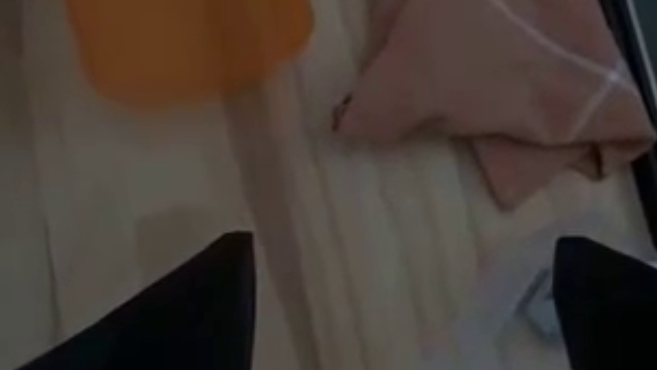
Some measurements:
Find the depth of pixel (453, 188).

About 46.3 centimetres.

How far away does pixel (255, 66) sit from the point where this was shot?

Pixel (255, 66) sits about 44.5 centimetres away.

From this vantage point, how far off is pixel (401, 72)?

Its depth is about 42.8 centimetres.

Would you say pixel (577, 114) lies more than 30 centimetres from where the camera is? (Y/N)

Y

